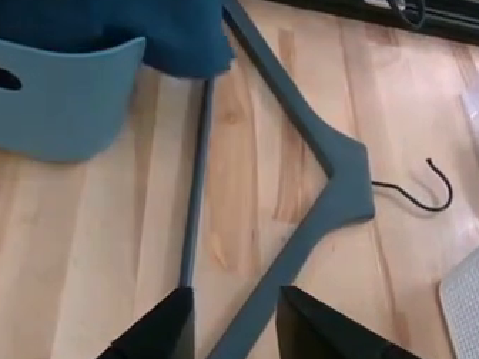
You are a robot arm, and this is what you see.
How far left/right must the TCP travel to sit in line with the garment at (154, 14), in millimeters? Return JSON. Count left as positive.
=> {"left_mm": 40}
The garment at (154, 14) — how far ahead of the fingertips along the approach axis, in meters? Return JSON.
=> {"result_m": 0.217}
